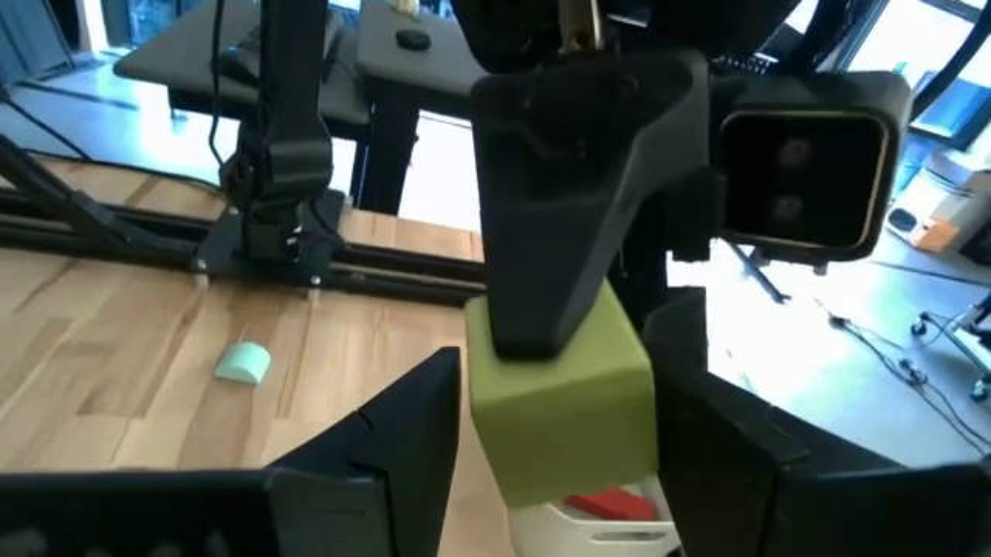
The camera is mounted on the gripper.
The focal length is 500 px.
**If a cloth is pulled across the picture starting from the right edge, which gets covered first: the yellow-green block near 562,410 or the green block near 242,365?**
the yellow-green block

**A person stands opposite the camera, facing it. Is 'reach left from the yellow-green block near 562,410' the right advice for getting the green block near 242,365?**
no

**If the green block near 242,365 and the yellow-green block near 562,410 swapped places, would the green block near 242,365 end up farther from the camera than it is now?**
no

